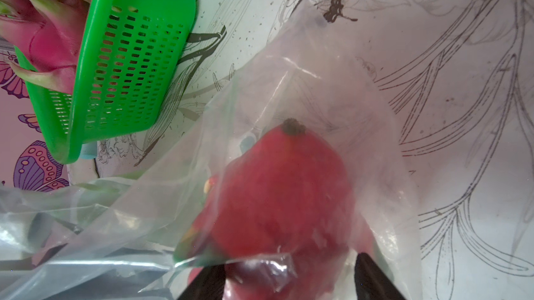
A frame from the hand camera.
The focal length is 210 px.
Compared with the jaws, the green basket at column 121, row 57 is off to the left.
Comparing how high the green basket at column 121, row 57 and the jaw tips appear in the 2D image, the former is higher.
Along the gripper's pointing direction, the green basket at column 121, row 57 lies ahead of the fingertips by 0.153 metres.
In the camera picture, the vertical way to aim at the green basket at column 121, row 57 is up.
